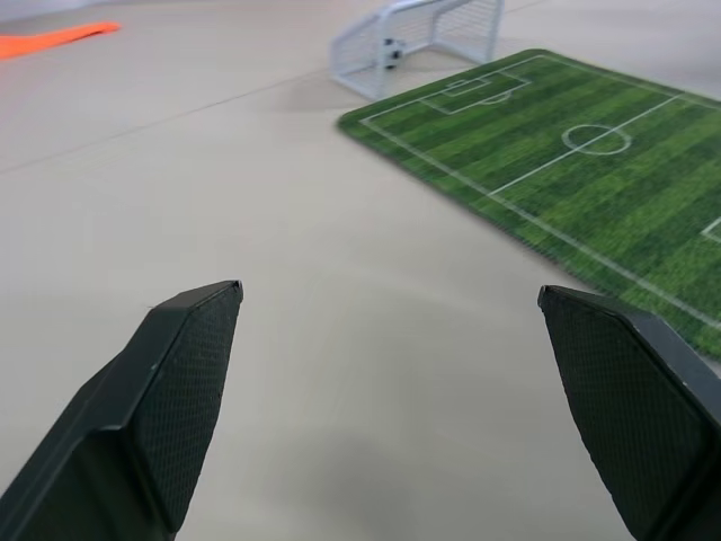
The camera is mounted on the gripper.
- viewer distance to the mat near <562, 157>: 235 mm.
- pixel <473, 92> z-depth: 303 mm.
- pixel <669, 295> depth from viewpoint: 161 mm.
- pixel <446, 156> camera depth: 243 mm.
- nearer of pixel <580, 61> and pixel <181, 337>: Pixel <181, 337>.
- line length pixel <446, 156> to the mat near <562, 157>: 61 mm.
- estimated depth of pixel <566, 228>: 192 mm.
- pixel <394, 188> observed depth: 230 mm.
